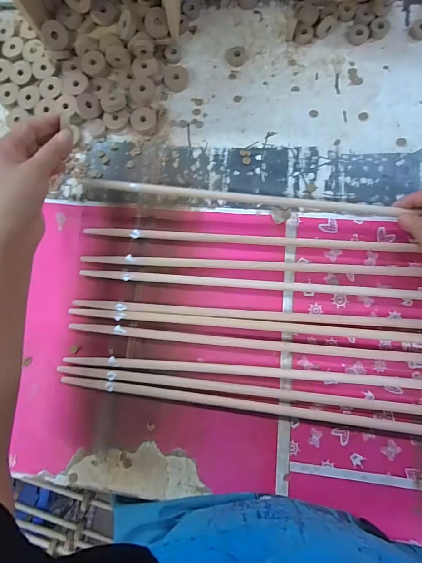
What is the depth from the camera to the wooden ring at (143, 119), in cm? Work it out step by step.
Edge pixels: (143, 106), (143, 134)
Actual size across the line of sight: about 3.9 cm
Size in the image = 134 - 106 = 28 px
Focal length: about 310 px
Distance from the camera = focal length * actual size / size in the image = 310 * 3.9 / 28 = 43.2 cm
